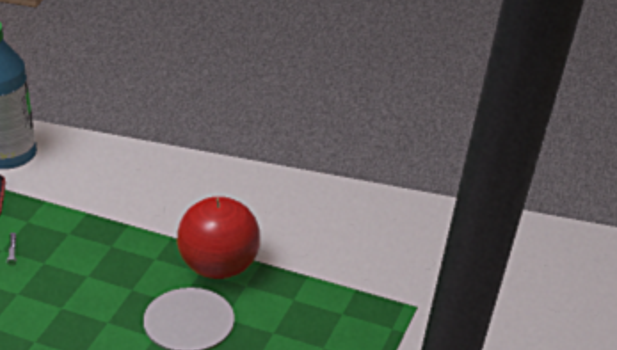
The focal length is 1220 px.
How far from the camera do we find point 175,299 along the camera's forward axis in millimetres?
1162

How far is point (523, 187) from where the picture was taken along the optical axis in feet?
2.396

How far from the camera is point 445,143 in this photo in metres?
2.761

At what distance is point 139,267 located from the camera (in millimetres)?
1203

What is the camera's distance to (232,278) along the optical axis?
3.920ft

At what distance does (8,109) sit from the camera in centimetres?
128.4

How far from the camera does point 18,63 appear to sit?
128.0 cm

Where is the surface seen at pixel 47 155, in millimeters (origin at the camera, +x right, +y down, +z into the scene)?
(-291, -22, 1350)

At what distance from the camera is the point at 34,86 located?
9.541 ft

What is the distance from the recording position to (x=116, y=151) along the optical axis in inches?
53.49
